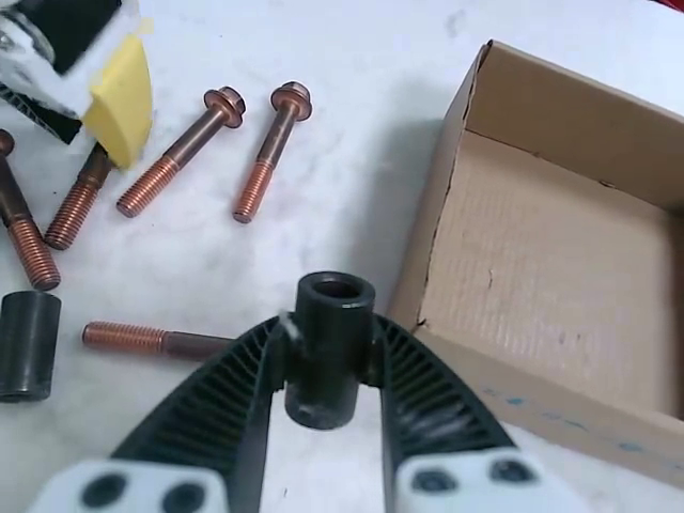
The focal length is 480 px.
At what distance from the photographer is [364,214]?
0.769 ft

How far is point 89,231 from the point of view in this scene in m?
0.202

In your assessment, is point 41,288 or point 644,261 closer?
point 41,288

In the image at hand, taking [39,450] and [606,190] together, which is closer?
[39,450]

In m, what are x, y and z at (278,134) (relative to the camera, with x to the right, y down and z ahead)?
(-0.035, -0.059, 0.232)

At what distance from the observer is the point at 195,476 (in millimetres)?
74

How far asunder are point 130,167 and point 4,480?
132 mm

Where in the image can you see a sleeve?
[336,291]

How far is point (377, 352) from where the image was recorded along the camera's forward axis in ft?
0.395

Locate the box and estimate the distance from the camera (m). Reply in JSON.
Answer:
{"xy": [533, 267], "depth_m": 0.236}

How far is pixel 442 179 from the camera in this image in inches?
7.94

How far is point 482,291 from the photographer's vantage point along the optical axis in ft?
0.733

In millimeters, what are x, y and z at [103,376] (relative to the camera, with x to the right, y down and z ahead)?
(-91, 44, 176)

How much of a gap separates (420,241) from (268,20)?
0.579ft

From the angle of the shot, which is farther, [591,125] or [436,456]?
[591,125]

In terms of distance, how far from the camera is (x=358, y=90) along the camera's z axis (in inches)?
10.79

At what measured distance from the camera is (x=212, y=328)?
19.3cm

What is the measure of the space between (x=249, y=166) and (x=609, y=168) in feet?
0.620

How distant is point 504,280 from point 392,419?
0.500 feet
